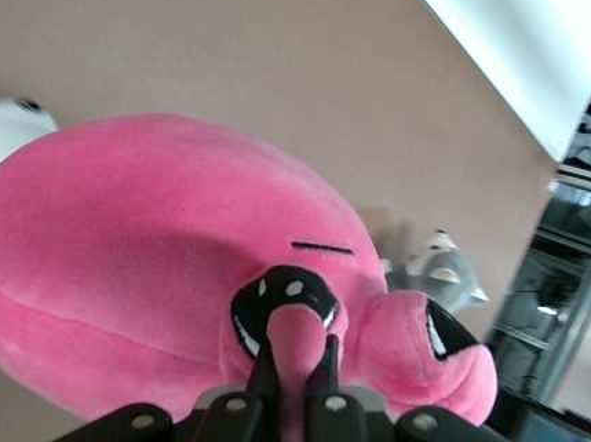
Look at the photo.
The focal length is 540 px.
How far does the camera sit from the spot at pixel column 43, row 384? 18.8 cm.
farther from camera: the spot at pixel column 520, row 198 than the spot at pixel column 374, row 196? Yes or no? Yes.
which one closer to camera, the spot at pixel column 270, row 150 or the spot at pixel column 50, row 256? The spot at pixel column 50, row 256.
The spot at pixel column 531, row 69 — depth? 100.4 cm.
